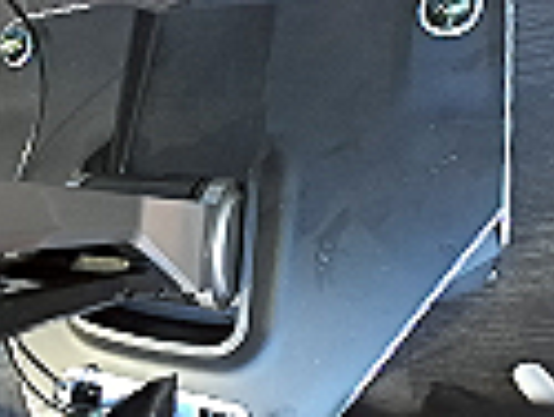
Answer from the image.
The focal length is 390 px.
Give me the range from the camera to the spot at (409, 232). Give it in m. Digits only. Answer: 0.383
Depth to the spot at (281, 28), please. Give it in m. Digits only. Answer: 0.444
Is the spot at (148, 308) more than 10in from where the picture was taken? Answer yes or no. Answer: yes
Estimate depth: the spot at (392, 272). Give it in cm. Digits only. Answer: 38.0
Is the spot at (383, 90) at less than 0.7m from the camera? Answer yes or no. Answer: yes
